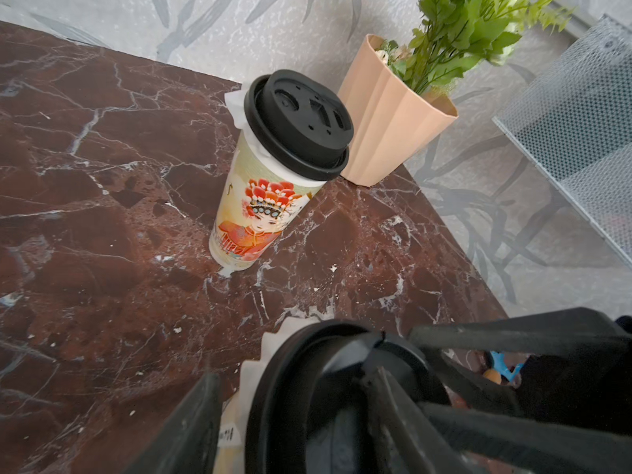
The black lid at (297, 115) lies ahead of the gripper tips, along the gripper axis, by 132 mm.
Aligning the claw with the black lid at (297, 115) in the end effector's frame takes 2 mm to the right and 75 mm up.
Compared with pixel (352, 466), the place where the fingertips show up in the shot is higher.
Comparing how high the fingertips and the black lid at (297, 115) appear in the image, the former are lower.
